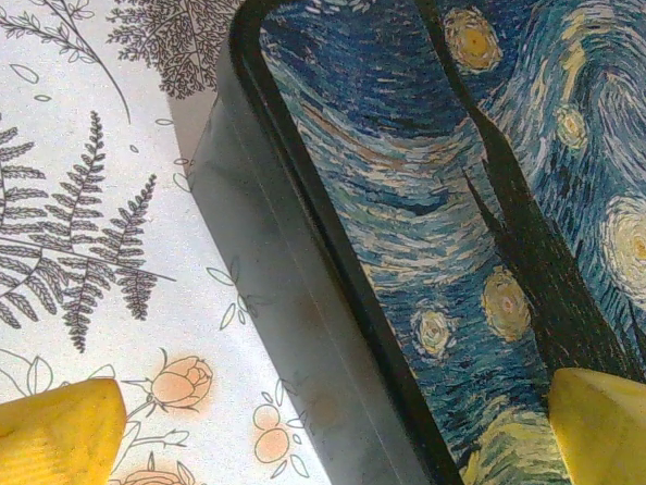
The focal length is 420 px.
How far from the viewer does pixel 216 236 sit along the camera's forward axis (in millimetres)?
148

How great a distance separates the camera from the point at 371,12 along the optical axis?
89mm

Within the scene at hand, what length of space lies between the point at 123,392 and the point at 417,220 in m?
0.11

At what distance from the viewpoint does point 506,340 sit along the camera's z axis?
0.296ft

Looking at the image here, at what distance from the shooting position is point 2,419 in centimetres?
7.4

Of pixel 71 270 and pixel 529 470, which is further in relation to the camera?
pixel 71 270

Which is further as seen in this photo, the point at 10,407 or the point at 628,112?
the point at 628,112

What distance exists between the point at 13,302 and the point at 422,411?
12.2cm

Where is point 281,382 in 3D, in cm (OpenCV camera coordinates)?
(-1.5, 5.1, 15.5)

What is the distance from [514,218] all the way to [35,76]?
0.15 meters

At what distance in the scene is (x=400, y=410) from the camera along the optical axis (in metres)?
0.08

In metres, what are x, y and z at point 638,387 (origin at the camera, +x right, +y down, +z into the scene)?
(0.060, 0.028, 0.080)

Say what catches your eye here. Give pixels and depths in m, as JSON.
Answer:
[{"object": "starry-night painted black tin", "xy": [442, 198], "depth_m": 0.089}]

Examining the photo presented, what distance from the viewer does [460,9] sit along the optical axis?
3.95 inches

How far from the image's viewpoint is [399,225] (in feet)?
0.27

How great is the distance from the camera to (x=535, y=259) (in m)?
0.10

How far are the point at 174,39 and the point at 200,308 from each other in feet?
0.33

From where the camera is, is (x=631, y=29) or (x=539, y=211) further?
(x=631, y=29)
